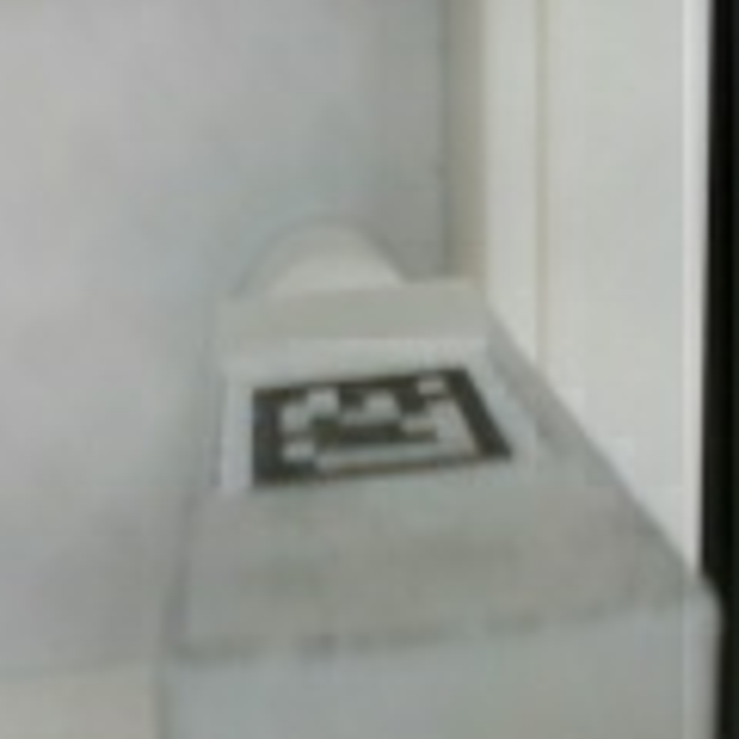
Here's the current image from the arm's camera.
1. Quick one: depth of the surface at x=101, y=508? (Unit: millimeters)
144 mm
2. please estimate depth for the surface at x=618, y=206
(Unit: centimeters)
12.2 cm
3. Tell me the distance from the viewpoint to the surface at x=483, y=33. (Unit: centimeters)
11.9 cm
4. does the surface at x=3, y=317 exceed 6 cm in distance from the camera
yes
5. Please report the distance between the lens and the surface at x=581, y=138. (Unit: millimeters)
121 mm
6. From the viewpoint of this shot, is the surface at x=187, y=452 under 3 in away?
no
